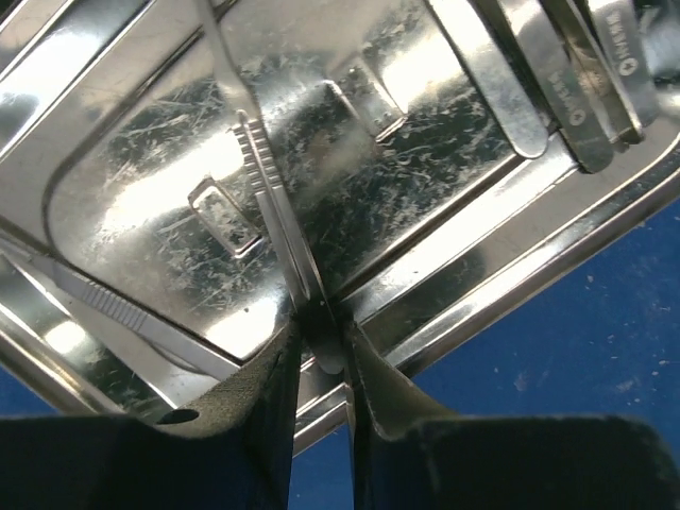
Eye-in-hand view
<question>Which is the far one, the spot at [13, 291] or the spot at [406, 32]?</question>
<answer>the spot at [13, 291]</answer>
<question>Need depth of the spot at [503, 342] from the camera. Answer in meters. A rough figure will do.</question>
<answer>0.15 m</answer>
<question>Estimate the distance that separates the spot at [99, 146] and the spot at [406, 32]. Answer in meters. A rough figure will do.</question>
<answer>0.10 m</answer>
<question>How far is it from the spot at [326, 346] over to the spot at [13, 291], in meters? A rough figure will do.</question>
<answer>0.11 m</answer>
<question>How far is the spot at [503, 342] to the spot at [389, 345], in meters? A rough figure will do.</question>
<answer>0.04 m</answer>
